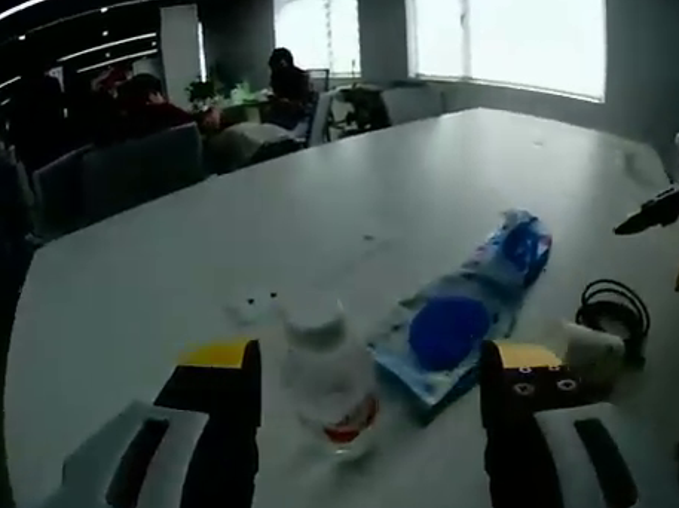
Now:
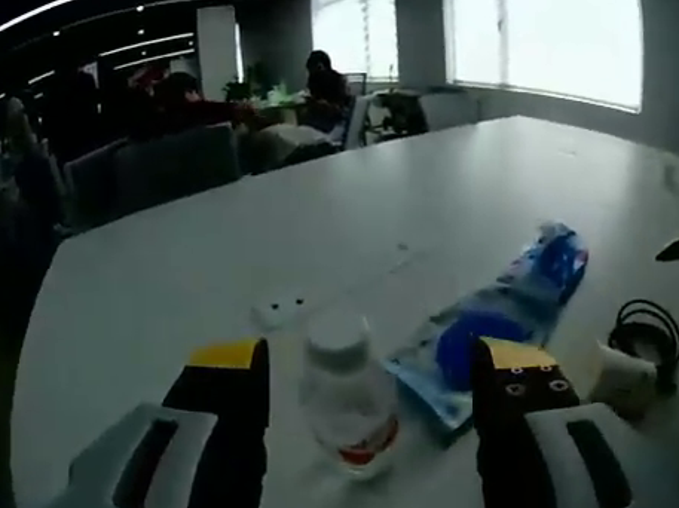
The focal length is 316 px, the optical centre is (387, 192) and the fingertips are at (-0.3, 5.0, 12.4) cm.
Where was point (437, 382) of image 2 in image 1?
[412, 363]
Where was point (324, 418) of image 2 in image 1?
[308, 398]
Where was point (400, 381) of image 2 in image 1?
[378, 364]
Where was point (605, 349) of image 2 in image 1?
[571, 326]
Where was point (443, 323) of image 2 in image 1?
[413, 307]
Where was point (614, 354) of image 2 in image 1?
[579, 329]
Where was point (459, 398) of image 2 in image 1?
[435, 377]
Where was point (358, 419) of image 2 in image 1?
[341, 398]
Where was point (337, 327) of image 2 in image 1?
[314, 307]
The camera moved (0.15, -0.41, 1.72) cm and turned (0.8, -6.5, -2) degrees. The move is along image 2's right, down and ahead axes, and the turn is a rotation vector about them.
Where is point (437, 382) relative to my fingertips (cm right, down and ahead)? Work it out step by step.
Same point in image 1: (412, 363)
Lens distortion: too large to triangulate
Depth: about 27.1 cm
Right of the camera: about 5.0 cm
Down from the camera: about 18.9 cm
Offset = (right, down, depth) - fingertips = (5.0, 18.9, 27.1) - (-0.3, 5.0, 12.4) = (5.3, 13.9, 14.7) cm
Between the fingers? no
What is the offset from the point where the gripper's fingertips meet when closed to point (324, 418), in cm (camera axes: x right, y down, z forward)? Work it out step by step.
Same point in image 1: (308, 398)
Lens distortion: too large to triangulate
Depth: about 14.4 cm
Right of the camera: about -3.6 cm
Down from the camera: about 12.9 cm
Offset = (right, down, depth) - fingertips = (-3.6, 12.9, 14.4) - (-0.3, 5.0, 12.4) = (-3.3, 7.9, 2.0) cm
Between the fingers? no
